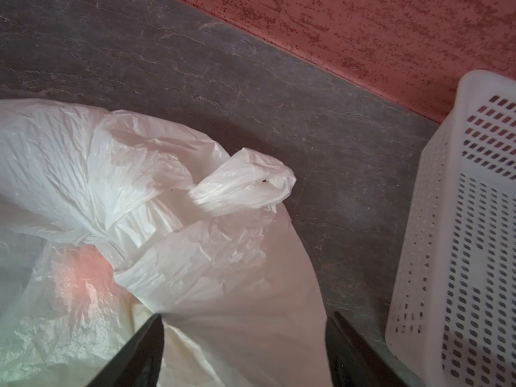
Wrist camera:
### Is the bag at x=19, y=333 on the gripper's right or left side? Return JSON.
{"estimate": "left"}

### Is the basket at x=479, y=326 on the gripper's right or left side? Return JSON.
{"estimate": "right"}

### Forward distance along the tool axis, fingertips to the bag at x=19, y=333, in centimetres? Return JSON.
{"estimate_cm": 4.7}

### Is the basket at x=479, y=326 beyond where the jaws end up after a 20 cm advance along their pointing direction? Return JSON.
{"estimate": false}

